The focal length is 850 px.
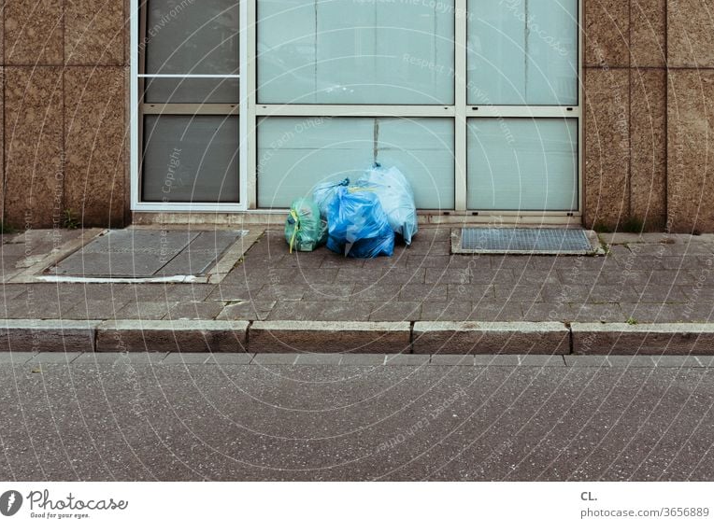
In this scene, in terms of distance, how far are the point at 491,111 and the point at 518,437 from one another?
5717 millimetres

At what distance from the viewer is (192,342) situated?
5866 millimetres

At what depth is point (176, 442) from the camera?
13.2ft

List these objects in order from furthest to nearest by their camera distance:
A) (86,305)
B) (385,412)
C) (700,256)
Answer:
(700,256)
(86,305)
(385,412)

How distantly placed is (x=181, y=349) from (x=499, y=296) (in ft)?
8.12

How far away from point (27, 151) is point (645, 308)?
6536 millimetres

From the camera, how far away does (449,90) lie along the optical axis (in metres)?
9.21

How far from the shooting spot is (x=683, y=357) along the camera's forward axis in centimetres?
563

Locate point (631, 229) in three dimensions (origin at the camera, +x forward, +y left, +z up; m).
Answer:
(8.83, -2.86, 0.32)

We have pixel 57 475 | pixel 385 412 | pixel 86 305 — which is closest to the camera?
pixel 57 475

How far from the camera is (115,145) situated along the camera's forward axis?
358 inches

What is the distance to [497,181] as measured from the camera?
364 inches

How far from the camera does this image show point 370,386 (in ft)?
16.3

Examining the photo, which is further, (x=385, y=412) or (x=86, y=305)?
(x=86, y=305)

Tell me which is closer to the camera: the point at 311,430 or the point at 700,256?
the point at 311,430

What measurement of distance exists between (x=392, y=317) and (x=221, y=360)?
128cm

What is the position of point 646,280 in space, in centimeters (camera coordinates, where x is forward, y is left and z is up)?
(702, -240, -17)

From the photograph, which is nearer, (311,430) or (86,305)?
(311,430)

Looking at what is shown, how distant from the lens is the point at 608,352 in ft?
18.7

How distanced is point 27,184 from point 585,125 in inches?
236

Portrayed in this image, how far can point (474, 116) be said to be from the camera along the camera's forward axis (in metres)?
9.19

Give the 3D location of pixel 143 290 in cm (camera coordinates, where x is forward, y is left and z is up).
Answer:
(696, 176, -26)

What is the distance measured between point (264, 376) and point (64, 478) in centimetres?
179
